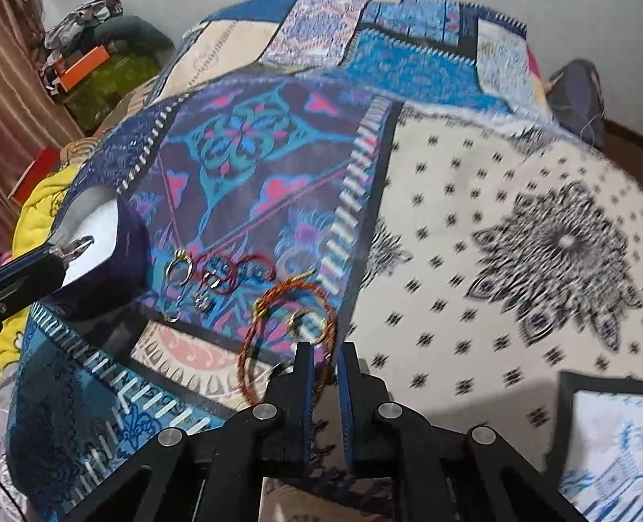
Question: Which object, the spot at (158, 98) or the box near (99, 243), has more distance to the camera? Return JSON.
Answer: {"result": "spot at (158, 98)"}

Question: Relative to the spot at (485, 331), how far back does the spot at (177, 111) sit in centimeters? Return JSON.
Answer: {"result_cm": 13.9}

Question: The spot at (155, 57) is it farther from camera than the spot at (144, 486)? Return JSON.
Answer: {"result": true}

